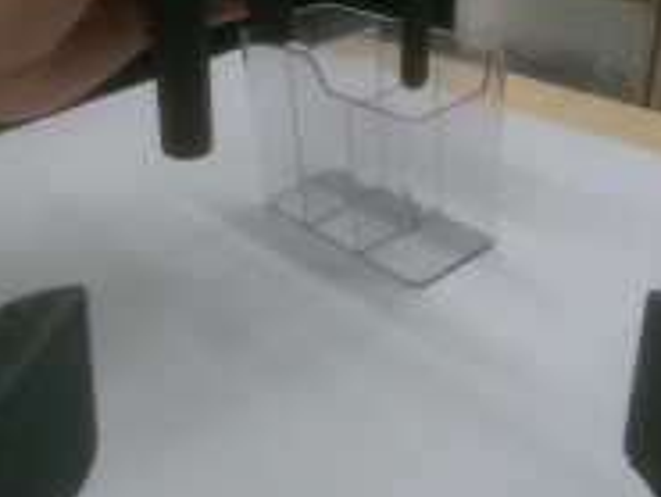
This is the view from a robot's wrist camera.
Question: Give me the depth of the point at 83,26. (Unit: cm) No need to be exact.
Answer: 30

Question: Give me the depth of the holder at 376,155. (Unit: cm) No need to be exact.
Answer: 35

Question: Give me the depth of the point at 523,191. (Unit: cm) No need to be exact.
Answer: 44

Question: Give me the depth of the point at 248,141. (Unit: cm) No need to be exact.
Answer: 52

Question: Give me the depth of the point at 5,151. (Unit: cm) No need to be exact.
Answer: 54

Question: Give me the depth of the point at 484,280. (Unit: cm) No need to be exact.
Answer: 38

